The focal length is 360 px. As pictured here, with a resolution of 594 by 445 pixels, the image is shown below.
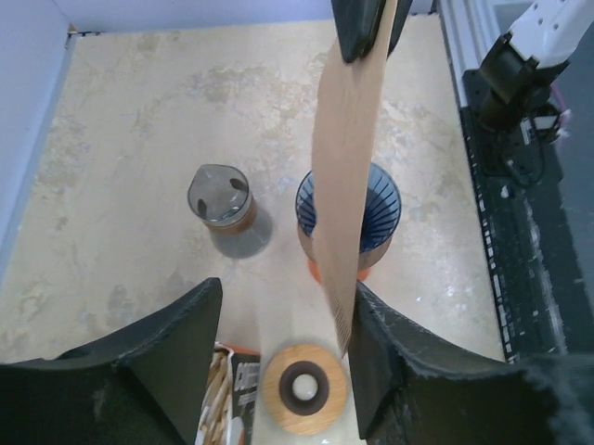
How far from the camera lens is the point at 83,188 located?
0.581 meters

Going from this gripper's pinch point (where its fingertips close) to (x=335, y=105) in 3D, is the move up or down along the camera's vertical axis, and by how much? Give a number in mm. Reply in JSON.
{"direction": "up", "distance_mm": 66}

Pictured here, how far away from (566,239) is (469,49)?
36.1 cm

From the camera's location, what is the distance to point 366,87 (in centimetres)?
10.4

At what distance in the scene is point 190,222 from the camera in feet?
1.792

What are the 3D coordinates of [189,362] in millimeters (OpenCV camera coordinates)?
(-32, 39, 103)

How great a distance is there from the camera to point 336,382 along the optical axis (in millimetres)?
428

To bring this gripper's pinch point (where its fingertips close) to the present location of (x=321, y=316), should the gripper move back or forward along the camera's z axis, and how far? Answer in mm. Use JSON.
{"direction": "forward", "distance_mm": 334}

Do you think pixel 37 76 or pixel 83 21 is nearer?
pixel 37 76

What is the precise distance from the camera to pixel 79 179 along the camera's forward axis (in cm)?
58.8

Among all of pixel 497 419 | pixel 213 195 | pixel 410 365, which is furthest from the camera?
pixel 213 195

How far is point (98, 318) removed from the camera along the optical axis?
1.645 feet

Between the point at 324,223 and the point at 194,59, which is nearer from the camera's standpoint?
the point at 324,223

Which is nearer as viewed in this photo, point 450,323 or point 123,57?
point 450,323

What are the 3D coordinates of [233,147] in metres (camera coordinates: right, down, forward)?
(-0.111, -0.127, 0.589)

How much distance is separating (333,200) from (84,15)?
2.786ft

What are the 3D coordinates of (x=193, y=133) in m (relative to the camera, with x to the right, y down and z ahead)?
(-0.182, -0.156, 0.606)

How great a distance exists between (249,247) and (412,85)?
0.388m

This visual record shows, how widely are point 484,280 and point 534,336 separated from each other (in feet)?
0.285

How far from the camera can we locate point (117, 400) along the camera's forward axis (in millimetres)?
62

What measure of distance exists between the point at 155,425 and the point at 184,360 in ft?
0.068

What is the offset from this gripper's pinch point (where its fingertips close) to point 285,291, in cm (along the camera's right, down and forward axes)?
(-1.4, 6.6, 34.9)

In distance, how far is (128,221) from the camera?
0.554 meters

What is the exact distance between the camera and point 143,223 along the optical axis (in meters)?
0.550

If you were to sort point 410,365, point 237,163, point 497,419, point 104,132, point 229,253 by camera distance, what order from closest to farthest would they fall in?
point 497,419, point 410,365, point 229,253, point 237,163, point 104,132

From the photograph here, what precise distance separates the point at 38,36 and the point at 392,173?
68.6 cm

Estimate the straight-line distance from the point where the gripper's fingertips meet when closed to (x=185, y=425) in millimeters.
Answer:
63
